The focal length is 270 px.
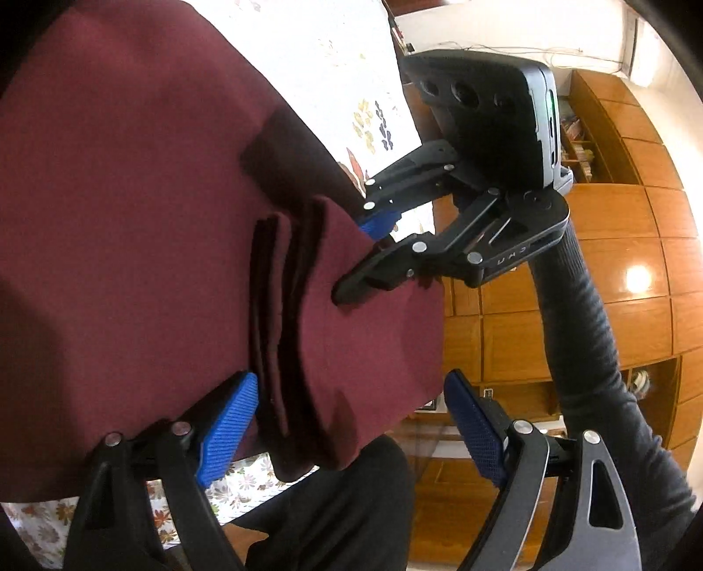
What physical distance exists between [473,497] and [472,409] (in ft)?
8.913

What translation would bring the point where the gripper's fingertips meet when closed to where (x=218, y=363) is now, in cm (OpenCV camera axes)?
(-5.8, -0.7, -2.3)

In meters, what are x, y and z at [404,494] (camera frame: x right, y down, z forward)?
(0.055, 0.200, 0.224)

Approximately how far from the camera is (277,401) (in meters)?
0.116

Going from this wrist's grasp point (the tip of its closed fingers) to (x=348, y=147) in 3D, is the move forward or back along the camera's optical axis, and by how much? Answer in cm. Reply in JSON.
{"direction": "forward", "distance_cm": 11.8}

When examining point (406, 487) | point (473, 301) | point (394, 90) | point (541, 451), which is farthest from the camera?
point (473, 301)

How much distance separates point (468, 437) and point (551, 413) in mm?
1843

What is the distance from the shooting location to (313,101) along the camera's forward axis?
0.647 feet

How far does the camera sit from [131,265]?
78 millimetres

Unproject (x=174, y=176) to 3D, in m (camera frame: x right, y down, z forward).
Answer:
(-0.077, -0.054, 0.091)

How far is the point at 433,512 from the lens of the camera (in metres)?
1.827

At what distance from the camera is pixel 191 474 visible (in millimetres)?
49

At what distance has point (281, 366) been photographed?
0.383 feet

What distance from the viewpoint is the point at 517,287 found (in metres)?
1.211

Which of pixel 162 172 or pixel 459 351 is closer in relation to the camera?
pixel 162 172

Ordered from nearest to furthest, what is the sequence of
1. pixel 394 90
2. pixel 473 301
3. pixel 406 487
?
pixel 406 487 → pixel 394 90 → pixel 473 301

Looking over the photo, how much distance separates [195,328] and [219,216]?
0.053 m

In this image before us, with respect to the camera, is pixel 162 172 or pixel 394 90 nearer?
pixel 162 172

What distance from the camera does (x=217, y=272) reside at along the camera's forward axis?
112mm

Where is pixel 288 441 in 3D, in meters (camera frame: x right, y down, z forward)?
(-0.031, 0.069, 0.118)

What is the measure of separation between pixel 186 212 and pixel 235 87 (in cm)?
8.8

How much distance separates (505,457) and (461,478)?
2958 mm

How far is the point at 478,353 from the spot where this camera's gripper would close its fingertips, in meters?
1.388

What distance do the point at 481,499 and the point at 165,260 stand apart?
2.787 meters

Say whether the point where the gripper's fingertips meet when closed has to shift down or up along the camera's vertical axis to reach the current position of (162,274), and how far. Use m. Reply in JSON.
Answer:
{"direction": "up", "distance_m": 0.045}

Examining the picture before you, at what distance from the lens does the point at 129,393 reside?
7.3 centimetres

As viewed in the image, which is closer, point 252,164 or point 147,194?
point 147,194
